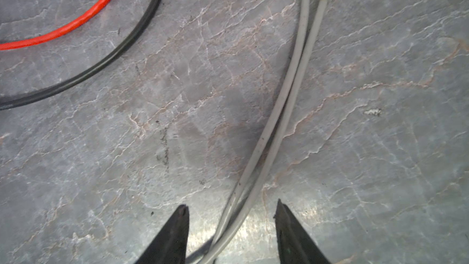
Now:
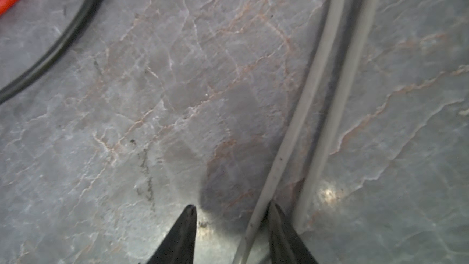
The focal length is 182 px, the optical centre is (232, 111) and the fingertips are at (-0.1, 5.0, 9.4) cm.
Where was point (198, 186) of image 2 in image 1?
[201, 154]
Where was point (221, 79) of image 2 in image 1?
[221, 83]
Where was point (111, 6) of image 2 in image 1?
[152, 31]
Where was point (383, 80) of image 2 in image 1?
[321, 90]
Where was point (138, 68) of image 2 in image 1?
[166, 72]
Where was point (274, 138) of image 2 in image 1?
[253, 123]
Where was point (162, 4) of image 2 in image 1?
[186, 33]
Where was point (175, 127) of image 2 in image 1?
[188, 113]
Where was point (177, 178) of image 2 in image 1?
[186, 149]
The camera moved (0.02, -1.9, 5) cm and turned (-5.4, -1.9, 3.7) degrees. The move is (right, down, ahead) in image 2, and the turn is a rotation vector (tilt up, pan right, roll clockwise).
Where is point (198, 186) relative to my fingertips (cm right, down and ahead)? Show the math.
Same point in image 1: (201, 154)
Lens distortion: small
Corrected for the turn = (201, 154) rotated by (5.4, 1.9, -3.7) degrees = (210, 138)
Disparity in y = 138 - 186 = -48 px
Pixels from centre = 138 - 111 = 27 px
Depth = (focal length × move down - pixels from centre × move ahead) / disparity = (182 × (-1.9) - 27 × 5) / (-48) = (-345.8 - 135) / (-48) = -480.8 / (-48) = 10.0 cm
Right of the camera ≈ -1.9 cm
Down from the camera ≈ 3.9 cm
From the fingertips = (right, down, depth) - fingertips = (-1.9, 3.9, 10.0) - (-0.1, 5.0, 9.4) = (-1.8, -1.1, 0.6) cm
Would closing now pinch that exact spot? maybe
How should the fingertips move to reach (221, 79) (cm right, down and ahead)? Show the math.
Same point in image 1: (221, 83)
Lens distortion: small
Corrected for the turn = (221, 83) rotated by (5.4, 1.9, -3.7) degrees = (225, 66)
Disparity in y = 66 - 79 = -13 px
Pixels from centre = 66 - 111 = -45 px
Depth = (focal length × move down - pixels from centre × move ahead) / disparity = (182 × (-1.9) - (-45) × 5) / (-13) = (-345.8 - (-225)) / (-13) = -120.8 / (-13) = 9.3 cm
Right of the camera = (x - centre x) × depth / focal length = (221 - 232) × 9.3 / 182 = -0.6 cm
Down from the camera = (y - centre y) × depth / focal length = (79 - 111) × 9.3 / 182 = -1.6 cm
From the fingertips = (right, down, depth) - fingertips = (-0.6, -1.6, 9.3) - (-0.1, 5.0, 9.4) = (-0.5, -6.6, -0.1) cm
Would closing now pinch that exact spot? no
